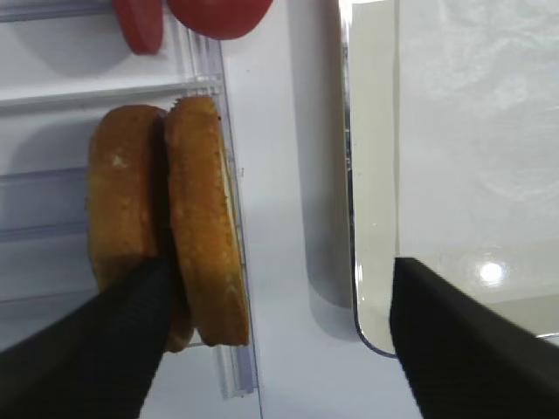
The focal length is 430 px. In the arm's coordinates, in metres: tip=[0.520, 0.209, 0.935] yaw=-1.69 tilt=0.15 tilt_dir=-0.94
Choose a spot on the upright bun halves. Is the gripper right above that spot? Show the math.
Upright bun halves: pixel (205, 223)
Spot straight below the gripper: (256, 185)
Error right in the picture ≈ -0.022 m
Error up in the picture ≈ 0.015 m (measured in the arm's xy plane; from this camera angle, the point appears below the landing spot)
Picture right, in the arm's axes = (cos(yaw), sin(yaw)) = (cos(-1.69), sin(-1.69)) = (-0.119, -0.993)
Picture up, in the arm's axes = (-sin(yaw), cos(yaw)) = (0.993, -0.119)
Move = error right · picture right + error up · picture up = -0.022 · (-0.119, -0.993) + 0.015 · (0.993, -0.119) = (0.018, 0.020) m
New position = tip + move = (0.520, 0.209) + (0.018, 0.020) = (0.538, 0.229) m
Distance to move = √(0.018² + 0.020²) = 0.027 m
Lined up (within 0.02 m)? 0.027 ≥ 0.02, so no
